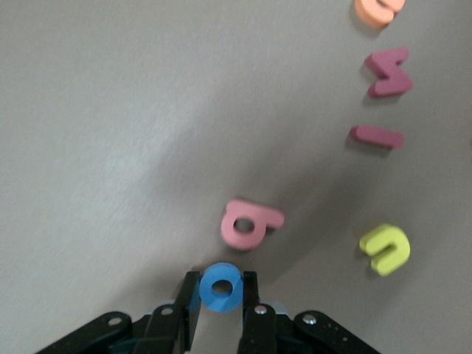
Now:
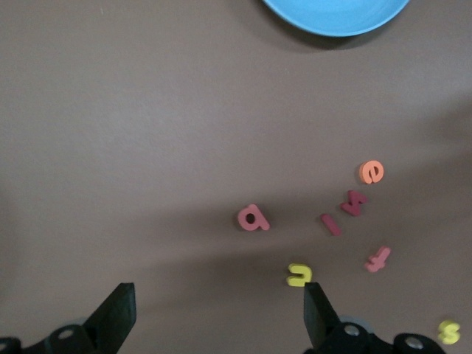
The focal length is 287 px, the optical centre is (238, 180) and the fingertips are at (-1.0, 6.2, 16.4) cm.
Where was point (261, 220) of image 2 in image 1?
[263, 215]
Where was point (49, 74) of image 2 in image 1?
out of view
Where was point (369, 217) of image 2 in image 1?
[431, 75]
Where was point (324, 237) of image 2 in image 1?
[381, 163]
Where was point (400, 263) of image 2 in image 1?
out of view
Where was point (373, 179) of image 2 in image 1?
[393, 7]
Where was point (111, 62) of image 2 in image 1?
out of view
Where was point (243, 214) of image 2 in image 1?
[226, 227]
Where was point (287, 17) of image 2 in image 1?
out of view
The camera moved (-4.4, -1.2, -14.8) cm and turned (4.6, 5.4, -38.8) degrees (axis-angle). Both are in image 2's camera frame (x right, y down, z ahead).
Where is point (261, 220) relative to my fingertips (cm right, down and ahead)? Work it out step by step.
Same point in image 1: (263, 215)
Lens distortion: small
Without the rotation = (263, 215) rotated by (-4.6, -5.4, 38.8) degrees = (203, 236)
Parallax in x = 203 - 261 = -58 px
Pixels from centre = 203 - 238 = -35 px
Depth = (focal length * move right - pixels from centre * move ahead) / parallax = (287 * (-4.4) - (-35) * (-14.8)) / (-58) = (-1262.8 - 518) / (-58) = -1780.8 / (-58) = 30.7 cm
Right of the camera = (x - centre x) * depth / focal length = (261 - 238) * 30.7 / 287 = 2.5 cm
Down from the camera = (y - centre y) * depth / focal length = (220 - 180) * 30.7 / 287 = 4.3 cm
From the fingertips = (right, down, depth) - fingertips = (2.5, 4.3, 30.7) - (-1.0, 6.2, 16.4) = (3.5, -1.9, 14.3) cm
Would the fingertips close on that exact spot? no
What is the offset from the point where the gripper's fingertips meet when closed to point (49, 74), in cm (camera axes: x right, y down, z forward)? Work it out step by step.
Same point in image 1: out of view, so can't triangulate
Estimated depth ≈ 27.5 cm
Right of the camera ≈ -18.4 cm
Down from the camera ≈ -10.3 cm
From the fingertips = (right, down, depth) - fingertips = (-18.4, -10.3, 27.5) - (-1.0, 6.2, 16.4) = (-17.4, -16.5, 11.1) cm
Would the fingertips close on that exact spot? no
